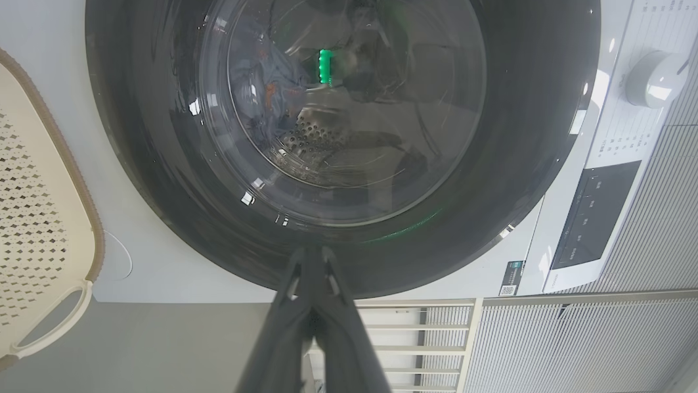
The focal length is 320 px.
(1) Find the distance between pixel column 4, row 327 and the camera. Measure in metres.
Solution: 0.288 m
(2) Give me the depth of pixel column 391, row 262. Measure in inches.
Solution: 15.9 in
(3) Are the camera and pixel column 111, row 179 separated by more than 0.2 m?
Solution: Yes
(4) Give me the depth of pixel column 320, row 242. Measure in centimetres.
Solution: 40.6 cm
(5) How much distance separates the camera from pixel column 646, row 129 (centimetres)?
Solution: 40.6 cm
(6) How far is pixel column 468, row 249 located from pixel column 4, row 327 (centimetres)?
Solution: 52.0 cm
